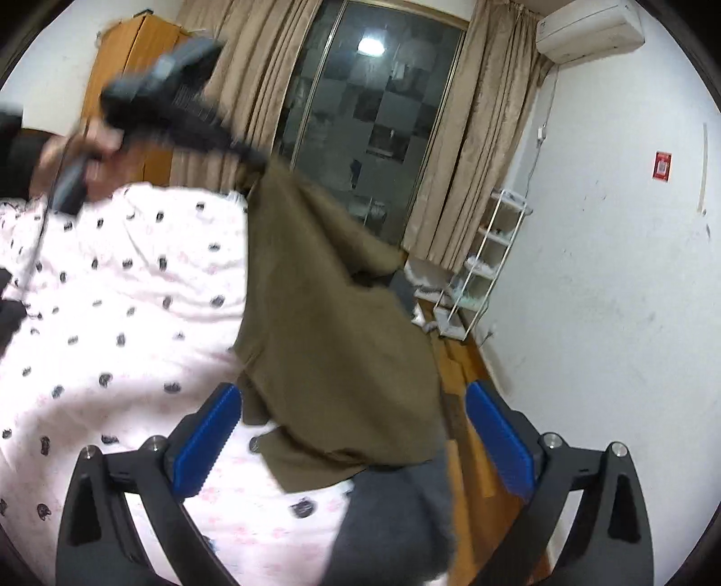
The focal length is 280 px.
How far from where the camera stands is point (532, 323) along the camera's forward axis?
1156mm

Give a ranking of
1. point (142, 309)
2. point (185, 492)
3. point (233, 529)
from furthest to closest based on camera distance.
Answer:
point (142, 309) → point (233, 529) → point (185, 492)

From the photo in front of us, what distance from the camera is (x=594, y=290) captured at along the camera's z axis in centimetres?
78.9

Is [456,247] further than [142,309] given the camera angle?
Yes

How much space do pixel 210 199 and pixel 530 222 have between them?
5.006 feet

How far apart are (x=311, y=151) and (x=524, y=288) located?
1.521 m

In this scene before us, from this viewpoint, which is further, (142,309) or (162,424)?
(142,309)

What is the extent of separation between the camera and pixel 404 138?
5.064 feet

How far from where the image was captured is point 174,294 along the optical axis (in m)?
0.543

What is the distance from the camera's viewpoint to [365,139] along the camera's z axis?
5.134 ft

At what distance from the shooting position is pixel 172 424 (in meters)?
0.340

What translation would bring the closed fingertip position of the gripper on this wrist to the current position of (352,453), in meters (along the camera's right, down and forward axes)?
(-0.003, 0.161, 0.204)

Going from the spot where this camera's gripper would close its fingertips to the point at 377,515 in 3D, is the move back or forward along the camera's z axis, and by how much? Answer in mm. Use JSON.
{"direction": "forward", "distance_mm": 162}

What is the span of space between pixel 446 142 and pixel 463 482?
176.4 cm

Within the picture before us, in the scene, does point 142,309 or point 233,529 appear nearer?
point 233,529

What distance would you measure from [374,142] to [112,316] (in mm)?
1674

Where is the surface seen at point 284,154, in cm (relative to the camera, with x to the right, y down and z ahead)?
(-46.2, -98.4, 162.8)

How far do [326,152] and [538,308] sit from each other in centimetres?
153.3

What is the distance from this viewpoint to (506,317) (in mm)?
1390

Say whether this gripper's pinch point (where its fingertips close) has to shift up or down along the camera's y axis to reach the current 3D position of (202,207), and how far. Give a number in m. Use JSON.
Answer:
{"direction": "up", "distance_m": 0.289}

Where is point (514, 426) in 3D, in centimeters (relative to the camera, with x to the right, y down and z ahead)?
(5.4, 4.1, 7.7)

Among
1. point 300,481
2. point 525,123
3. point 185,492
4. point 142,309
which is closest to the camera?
point 185,492

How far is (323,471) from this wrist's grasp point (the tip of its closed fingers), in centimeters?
28.6

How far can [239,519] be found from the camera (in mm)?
255

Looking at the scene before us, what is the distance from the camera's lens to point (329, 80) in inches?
53.44

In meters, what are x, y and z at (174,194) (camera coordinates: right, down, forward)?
(-0.487, -0.298, 0.604)

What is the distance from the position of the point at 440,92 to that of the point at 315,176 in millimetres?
1019
